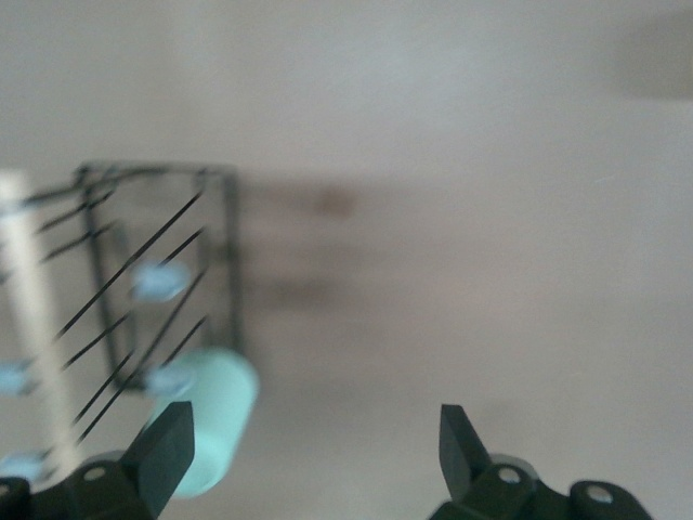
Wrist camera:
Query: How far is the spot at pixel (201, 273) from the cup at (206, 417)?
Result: 14.8 cm
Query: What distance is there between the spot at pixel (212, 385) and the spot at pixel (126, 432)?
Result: 21.4 cm
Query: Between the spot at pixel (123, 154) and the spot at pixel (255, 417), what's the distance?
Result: 29.0 cm
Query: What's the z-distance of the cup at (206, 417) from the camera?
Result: 29.1 cm
